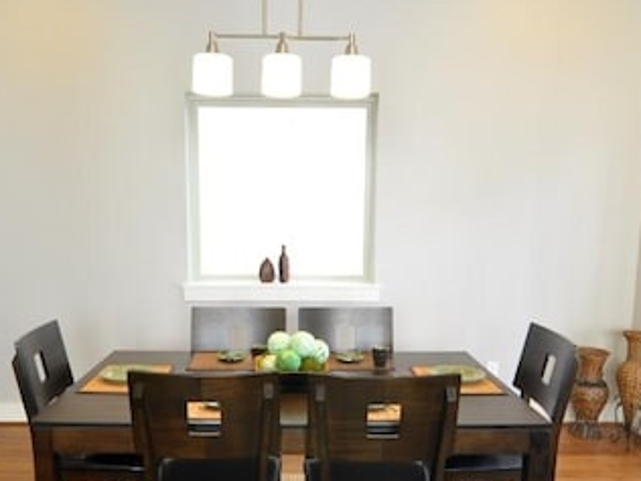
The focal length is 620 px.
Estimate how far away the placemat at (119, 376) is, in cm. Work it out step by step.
Edge pixels: (79, 392), (172, 368)
Physical size ≈ 37.6 cm
Apparent size = sqrt((172 - 79)^2 + (392 - 368)^2) = 96 px
Distance = focal length * physical size / apparent size = 620 * 37.6 / 96 = 242.8 cm
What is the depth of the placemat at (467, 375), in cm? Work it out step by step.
Edge pixels: (411, 368), (504, 392)
Physical size ≈ 38.0 cm
Apparent size = sqrt((504 - 411)^2 + (392 - 368)^2) = 96 px
Distance = focal length * physical size / apparent size = 620 * 38.0 / 96 = 245.4 cm
